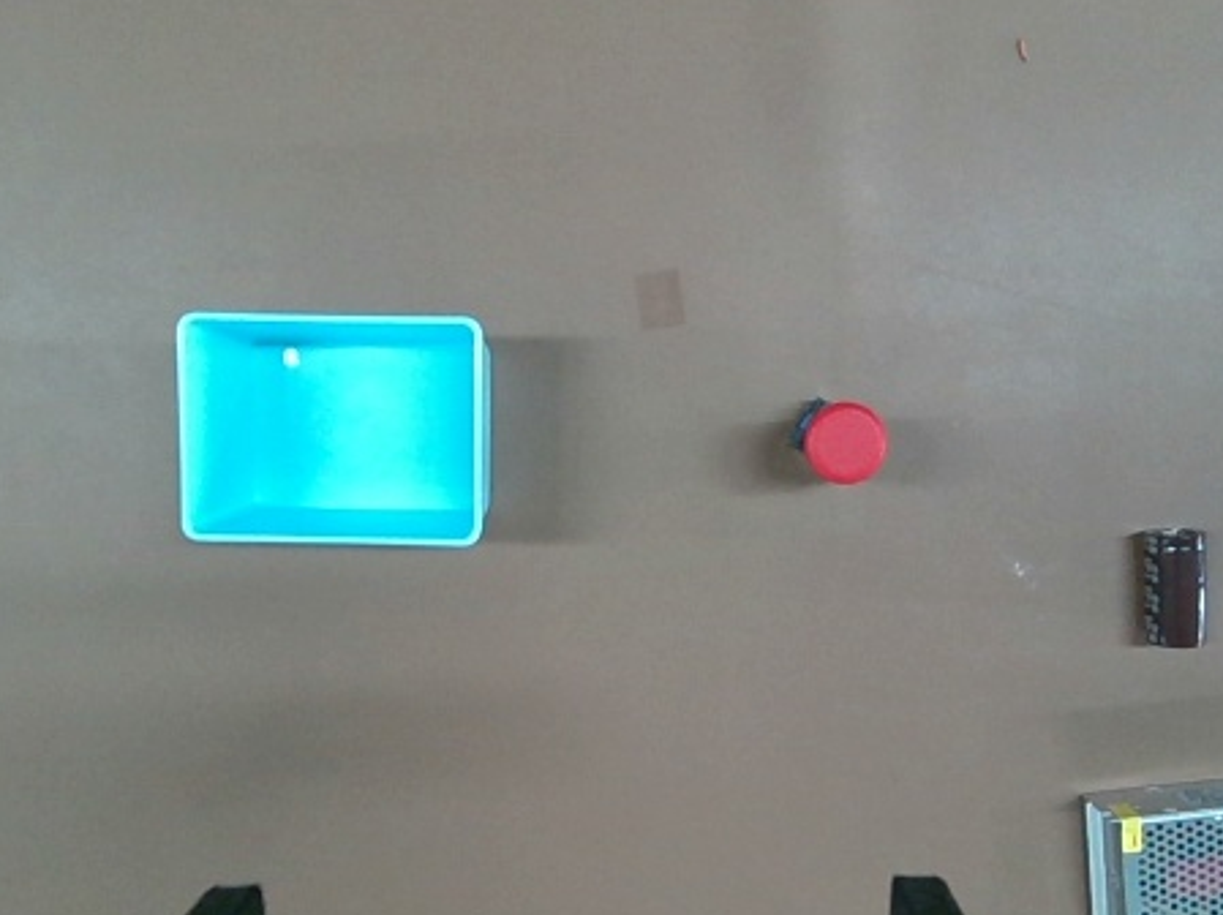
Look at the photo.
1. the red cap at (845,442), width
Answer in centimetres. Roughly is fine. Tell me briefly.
Width-wise, the red cap at (845,442) comes in at 4 cm.
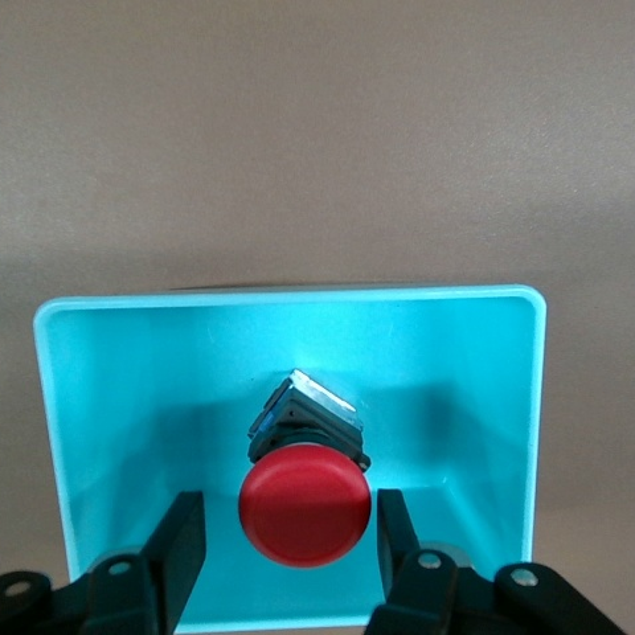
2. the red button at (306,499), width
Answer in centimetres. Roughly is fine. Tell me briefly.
Width-wise, the red button at (306,499) comes in at 4 cm.
